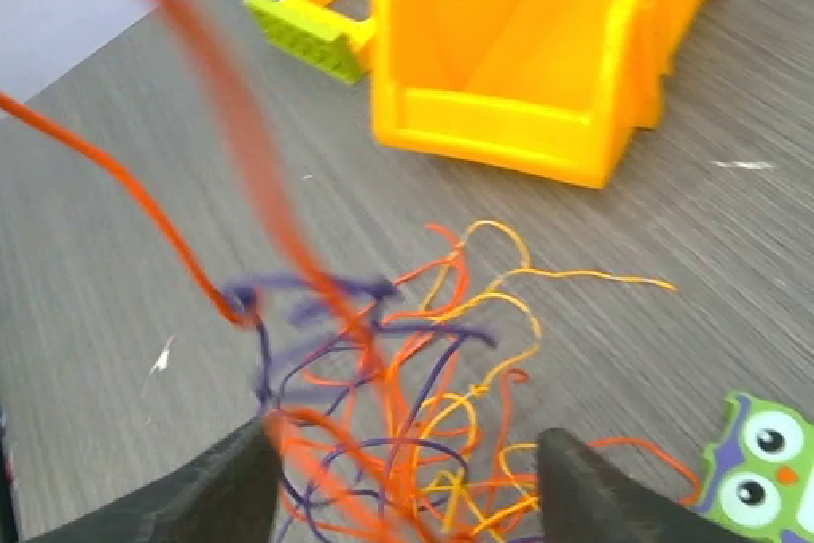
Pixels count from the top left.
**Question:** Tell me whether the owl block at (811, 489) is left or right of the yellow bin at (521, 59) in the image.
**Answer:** right

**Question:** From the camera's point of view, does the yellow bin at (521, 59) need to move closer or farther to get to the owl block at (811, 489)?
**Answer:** closer

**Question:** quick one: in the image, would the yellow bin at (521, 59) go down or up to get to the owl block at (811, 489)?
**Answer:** down

